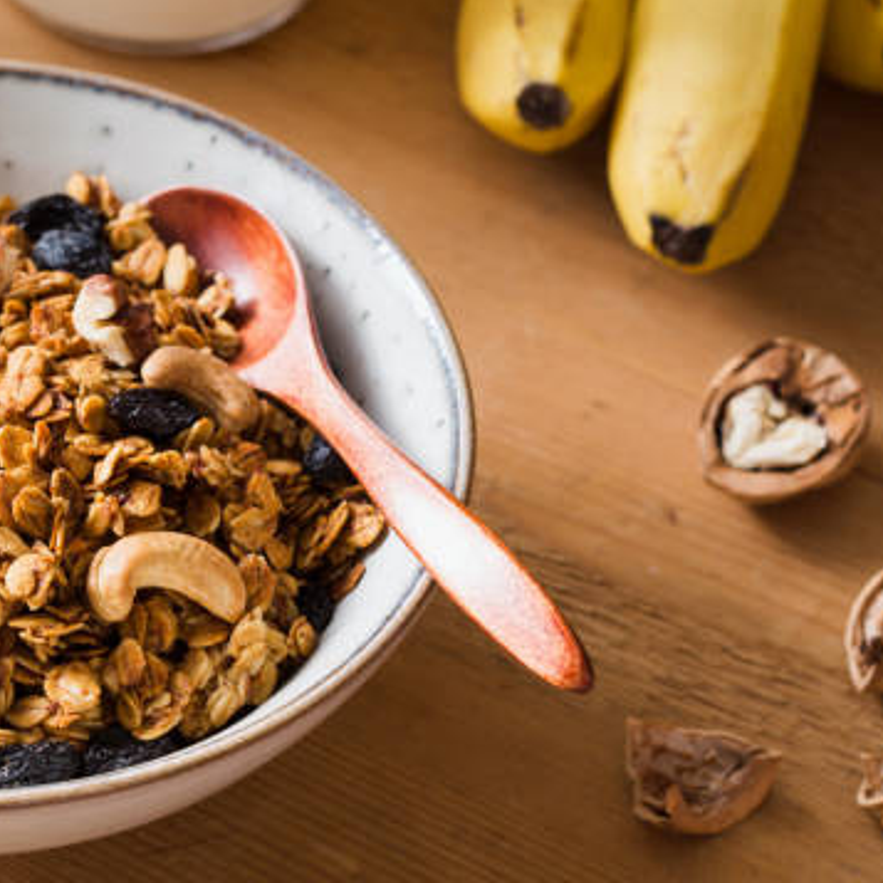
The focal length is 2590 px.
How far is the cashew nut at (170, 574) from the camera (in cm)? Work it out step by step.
Edges: (87, 577), (243, 577)
Actual span across the line of sight: about 2.6 cm
Span in pixels = 243 - 87 = 156 px
Distance = focal length * actual span / span in pixels = 2590 * 2.6 / 156 = 43.2 cm
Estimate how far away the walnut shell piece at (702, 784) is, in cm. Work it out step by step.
Edges: (626, 771), (778, 771)
Actual span across the line of sight: about 2.7 cm
Span in pixels = 778 - 626 = 152 px
Distance = focal length * actual span / span in pixels = 2590 * 2.7 / 152 = 46.0 cm
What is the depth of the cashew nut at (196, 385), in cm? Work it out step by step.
Edges: (149, 354), (259, 414)
Actual span across the line of sight: about 2.2 cm
Span in pixels = sqrt((259 - 149)^2 + (414 - 354)^2) = 125 px
Distance = focal length * actual span / span in pixels = 2590 * 2.2 / 125 = 45.6 cm
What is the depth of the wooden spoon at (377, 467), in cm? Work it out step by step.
Edges: (190, 188), (558, 689)
Actual span across the line of sight: about 10.7 cm
Span in pixels = sqrt((558 - 190)^2 + (689 - 188)^2) = 622 px
Distance = focal length * actual span / span in pixels = 2590 * 10.7 / 622 = 44.6 cm
